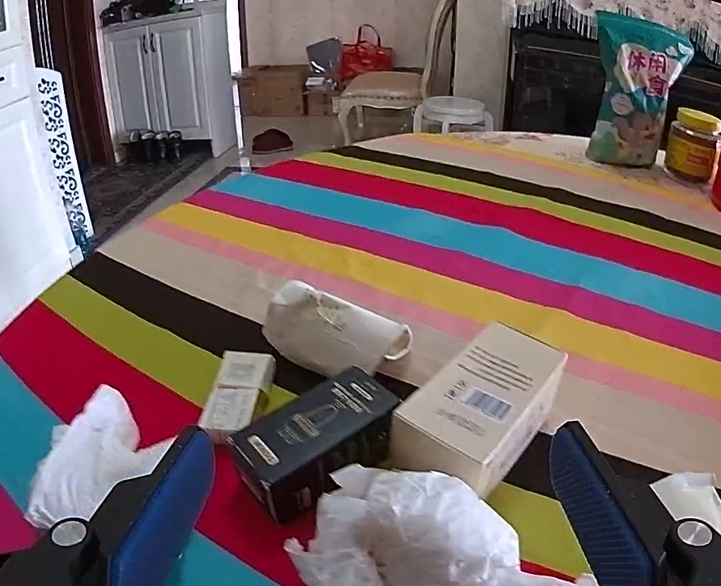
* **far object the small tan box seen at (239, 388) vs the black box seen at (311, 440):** the small tan box
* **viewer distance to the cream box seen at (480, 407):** 231 mm
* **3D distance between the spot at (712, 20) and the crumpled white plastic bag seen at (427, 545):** 2589 mm
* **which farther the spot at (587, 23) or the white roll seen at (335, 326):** the spot at (587, 23)
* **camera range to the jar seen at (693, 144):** 599 mm
